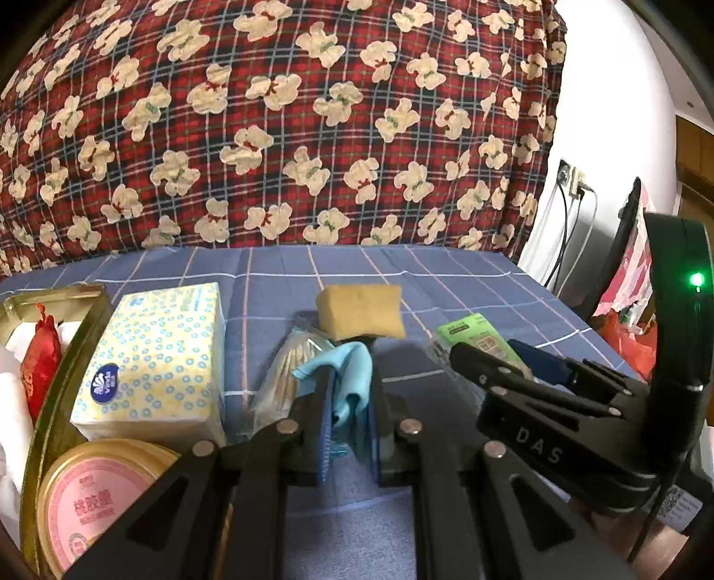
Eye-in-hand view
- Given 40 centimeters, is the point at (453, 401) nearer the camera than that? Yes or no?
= yes
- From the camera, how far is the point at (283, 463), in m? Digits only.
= 0.066
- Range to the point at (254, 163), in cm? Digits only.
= 33.5
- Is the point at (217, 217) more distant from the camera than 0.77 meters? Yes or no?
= no
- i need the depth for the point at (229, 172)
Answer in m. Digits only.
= 0.330
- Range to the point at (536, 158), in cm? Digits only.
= 41.9
